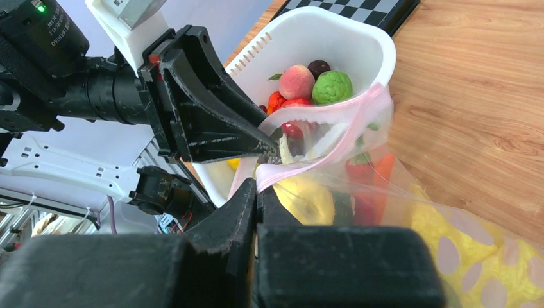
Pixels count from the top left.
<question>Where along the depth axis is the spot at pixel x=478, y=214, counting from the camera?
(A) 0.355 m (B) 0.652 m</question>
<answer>(A) 0.355 m</answer>
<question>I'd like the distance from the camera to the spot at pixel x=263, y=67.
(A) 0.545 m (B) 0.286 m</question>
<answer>(A) 0.545 m</answer>
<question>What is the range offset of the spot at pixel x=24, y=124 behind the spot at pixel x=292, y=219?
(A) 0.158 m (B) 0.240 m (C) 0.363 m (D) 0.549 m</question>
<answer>(A) 0.158 m</answer>
